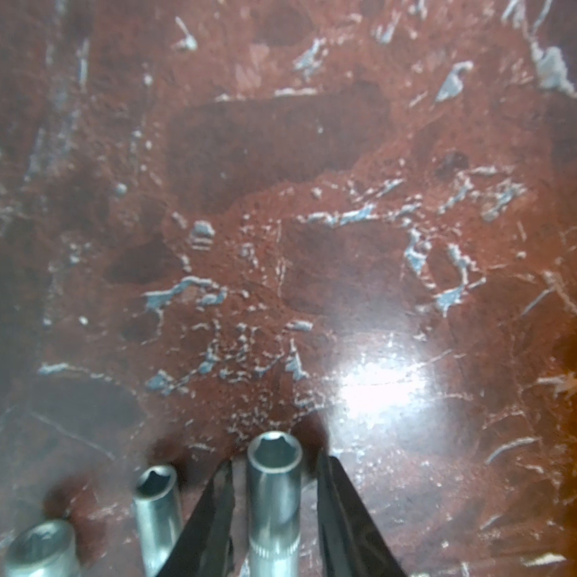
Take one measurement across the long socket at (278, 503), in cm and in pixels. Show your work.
Physical span ≈ 1.4 cm
Opposite edges: (248, 503), (299, 504)
Span in pixels = √((299 - 248)² + (504 - 503)²) = 51 px
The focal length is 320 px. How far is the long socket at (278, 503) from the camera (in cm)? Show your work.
Depth = focal length × physical span / span in pixels = 320 × 1.4 / 51 = 8.8 cm
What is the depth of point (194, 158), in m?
0.075
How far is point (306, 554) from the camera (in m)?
0.107
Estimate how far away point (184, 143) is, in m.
0.074
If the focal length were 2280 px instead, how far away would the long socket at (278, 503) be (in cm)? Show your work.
Depth = focal length × physical span / span in pixels = 2280 × 1.4 / 51 = 62.6 cm
